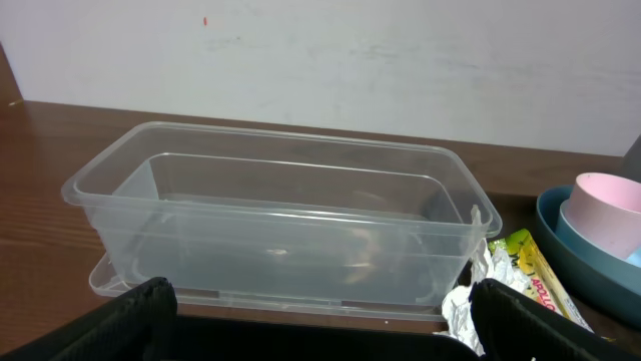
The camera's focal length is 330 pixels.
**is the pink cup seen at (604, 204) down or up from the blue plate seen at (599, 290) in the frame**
up

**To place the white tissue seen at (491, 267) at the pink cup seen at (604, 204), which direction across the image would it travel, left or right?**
right

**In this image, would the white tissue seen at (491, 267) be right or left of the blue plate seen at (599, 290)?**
left

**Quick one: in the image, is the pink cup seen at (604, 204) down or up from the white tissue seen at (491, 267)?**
up

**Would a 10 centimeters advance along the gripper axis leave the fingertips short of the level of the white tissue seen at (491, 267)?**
Yes

